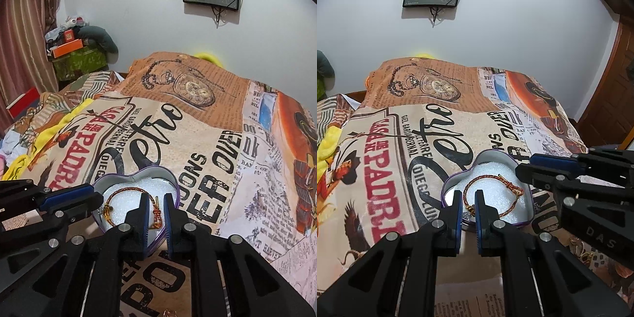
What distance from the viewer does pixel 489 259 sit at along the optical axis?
13.5cm

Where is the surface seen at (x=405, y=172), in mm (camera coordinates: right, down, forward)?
(-88, 18, 174)

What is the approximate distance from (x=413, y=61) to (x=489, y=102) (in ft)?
1.109

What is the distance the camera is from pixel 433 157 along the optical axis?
194 millimetres

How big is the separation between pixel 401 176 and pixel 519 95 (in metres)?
0.543

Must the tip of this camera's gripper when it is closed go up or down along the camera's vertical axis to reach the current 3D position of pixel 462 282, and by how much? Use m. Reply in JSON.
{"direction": "down", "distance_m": 0.091}

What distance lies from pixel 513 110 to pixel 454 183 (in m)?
0.278

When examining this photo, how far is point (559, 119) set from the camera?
500mm

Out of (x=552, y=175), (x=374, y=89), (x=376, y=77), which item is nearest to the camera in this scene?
(x=552, y=175)

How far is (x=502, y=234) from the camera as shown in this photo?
0.071 m

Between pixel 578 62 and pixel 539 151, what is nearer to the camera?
pixel 539 151

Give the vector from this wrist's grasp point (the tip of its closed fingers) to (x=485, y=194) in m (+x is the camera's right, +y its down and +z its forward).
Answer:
(0.016, 0.006, 0.033)

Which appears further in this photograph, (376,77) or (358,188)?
(376,77)

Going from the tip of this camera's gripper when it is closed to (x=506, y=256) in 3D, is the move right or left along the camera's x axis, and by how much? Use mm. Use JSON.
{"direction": "right", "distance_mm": 20}

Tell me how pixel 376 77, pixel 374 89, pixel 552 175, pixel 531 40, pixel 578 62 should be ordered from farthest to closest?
pixel 578 62, pixel 531 40, pixel 376 77, pixel 374 89, pixel 552 175

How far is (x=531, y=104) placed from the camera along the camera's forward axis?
529mm

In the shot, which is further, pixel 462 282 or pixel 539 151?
pixel 539 151

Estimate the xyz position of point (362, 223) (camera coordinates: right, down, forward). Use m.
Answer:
(-0.120, 0.071, 0.114)

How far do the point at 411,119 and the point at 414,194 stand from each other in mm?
170

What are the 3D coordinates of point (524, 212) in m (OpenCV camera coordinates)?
(0.055, 0.060, 0.152)

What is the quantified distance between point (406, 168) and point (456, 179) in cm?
6.9

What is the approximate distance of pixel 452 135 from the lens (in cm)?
23.5

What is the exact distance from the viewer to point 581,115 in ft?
5.663

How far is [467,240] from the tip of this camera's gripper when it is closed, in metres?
0.058

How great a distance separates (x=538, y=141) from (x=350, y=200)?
325 millimetres

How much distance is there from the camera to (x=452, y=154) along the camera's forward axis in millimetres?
206

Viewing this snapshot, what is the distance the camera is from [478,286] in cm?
11.0
